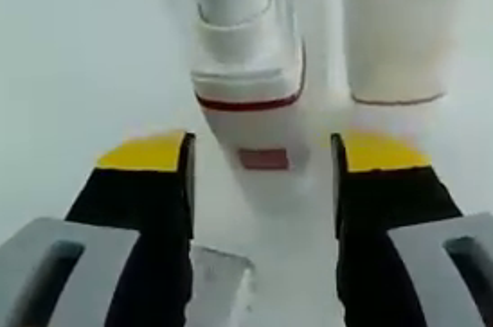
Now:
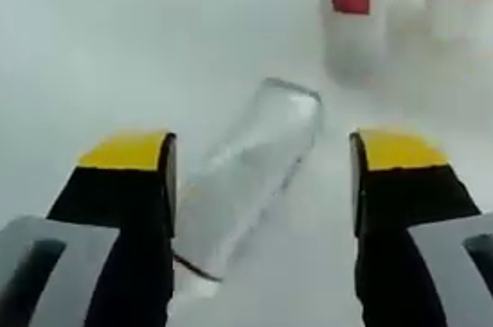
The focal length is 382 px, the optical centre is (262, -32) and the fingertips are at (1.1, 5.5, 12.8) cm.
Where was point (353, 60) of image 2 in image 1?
[278, 205]
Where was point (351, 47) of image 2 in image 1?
[274, 193]
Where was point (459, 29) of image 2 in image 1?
[399, 127]
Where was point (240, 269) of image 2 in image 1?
out of view
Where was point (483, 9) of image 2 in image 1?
[425, 108]
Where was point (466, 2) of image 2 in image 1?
[405, 108]
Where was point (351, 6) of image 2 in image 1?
[265, 164]
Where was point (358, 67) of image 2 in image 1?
[286, 207]
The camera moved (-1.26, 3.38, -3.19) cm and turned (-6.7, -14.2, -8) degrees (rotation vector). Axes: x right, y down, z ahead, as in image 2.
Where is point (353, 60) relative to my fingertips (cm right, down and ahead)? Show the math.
In image 1: (278, 205)
Lens distortion: too large to triangulate
Estimated depth ≈ 16.2 cm
Right of the camera ≈ 4.0 cm
Down from the camera ≈ 4.1 cm
Offset = (right, down, depth) − fingertips = (4.0, 4.1, 16.2) − (1.1, 5.5, 12.8) = (2.9, -1.4, 3.4) cm
Would the fingertips close on that exact spot? no
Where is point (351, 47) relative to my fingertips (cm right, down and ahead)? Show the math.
In image 1: (274, 193)
Lens distortion: too large to triangulate
Estimated depth ≈ 15.6 cm
Right of the camera ≈ 3.8 cm
Down from the camera ≈ 3.4 cm
Offset = (right, down, depth) − fingertips = (3.8, 3.4, 15.6) − (1.1, 5.5, 12.8) = (2.7, -2.1, 2.8) cm
Would the fingertips close on that exact spot? no
